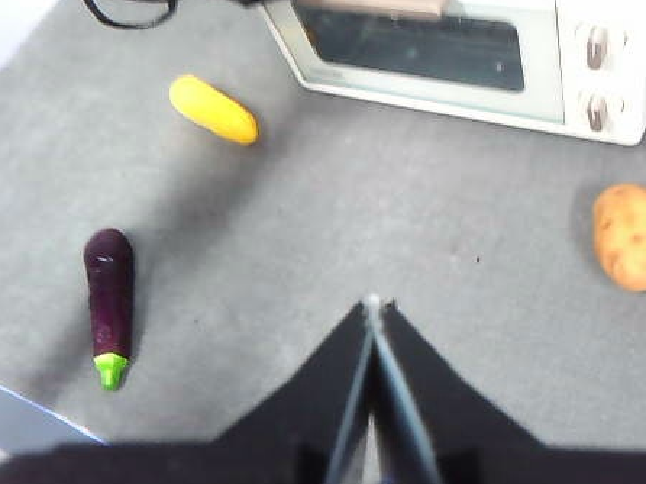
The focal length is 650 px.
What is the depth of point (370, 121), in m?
0.704
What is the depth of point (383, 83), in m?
0.659
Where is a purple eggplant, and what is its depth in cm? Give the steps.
Position in the image: (109, 306)
Endpoints: (108, 229), (108, 389)
Apparent span = 389 - 229 = 160 px
Physical span ≈ 15.9 cm
Depth = focal length · physical span / apparent span = 650 · 15.9 / 160 = 64.6 cm
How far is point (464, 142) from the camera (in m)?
0.655
